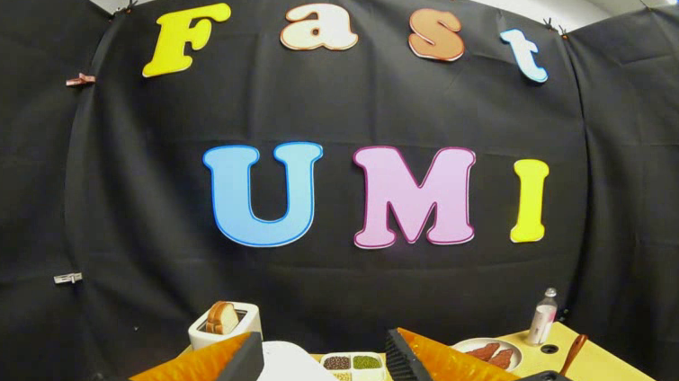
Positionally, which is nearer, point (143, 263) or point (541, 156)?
point (143, 263)

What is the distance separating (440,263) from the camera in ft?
2.486

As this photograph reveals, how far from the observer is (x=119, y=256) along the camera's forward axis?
0.685 metres

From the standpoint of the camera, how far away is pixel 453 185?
0.774 meters

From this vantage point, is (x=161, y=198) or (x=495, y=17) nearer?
(x=161, y=198)

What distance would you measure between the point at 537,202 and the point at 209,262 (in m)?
1.040

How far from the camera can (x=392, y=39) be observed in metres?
0.794

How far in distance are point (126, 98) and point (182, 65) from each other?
233 mm

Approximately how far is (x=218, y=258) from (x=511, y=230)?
878 millimetres

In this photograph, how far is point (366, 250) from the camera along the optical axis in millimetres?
751

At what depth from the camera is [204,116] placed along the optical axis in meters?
0.748

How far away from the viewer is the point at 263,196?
74.6 centimetres

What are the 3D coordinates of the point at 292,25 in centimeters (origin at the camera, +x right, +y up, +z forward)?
(-14.0, 60.8, 77.9)

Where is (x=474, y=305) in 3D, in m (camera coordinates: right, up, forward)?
(0.425, -0.398, 0.754)

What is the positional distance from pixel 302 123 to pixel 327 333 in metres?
0.680

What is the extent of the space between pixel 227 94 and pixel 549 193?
110.0cm

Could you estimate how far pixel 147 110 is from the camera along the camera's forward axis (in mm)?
732

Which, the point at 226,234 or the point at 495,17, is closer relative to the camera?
the point at 226,234

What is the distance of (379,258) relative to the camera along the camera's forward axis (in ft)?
2.462

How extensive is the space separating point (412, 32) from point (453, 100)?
0.299 metres

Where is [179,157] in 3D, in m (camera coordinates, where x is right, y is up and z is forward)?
(-0.461, 0.113, 0.735)
